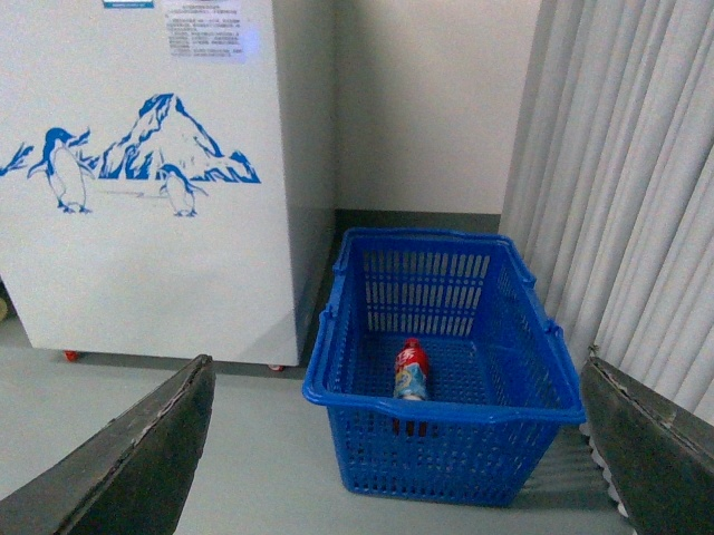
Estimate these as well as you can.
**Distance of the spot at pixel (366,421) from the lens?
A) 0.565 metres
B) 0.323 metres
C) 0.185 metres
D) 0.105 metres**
A

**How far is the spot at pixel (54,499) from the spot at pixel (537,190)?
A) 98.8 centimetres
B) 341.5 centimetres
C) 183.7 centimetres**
A

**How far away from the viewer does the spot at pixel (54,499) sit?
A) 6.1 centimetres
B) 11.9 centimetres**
A

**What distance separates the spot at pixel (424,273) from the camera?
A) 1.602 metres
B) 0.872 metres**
B

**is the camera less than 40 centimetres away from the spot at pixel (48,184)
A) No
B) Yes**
A

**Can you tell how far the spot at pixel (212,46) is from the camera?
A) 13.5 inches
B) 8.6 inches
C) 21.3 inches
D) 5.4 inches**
C

